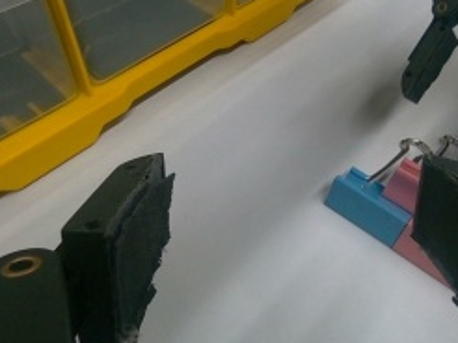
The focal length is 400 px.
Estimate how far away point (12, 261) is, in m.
0.07
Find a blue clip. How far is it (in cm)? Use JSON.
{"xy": [356, 200], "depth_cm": 20.6}
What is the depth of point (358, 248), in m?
0.20
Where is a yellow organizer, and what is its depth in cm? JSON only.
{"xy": [30, 27], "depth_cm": 18.6}
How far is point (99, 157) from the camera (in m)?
0.23
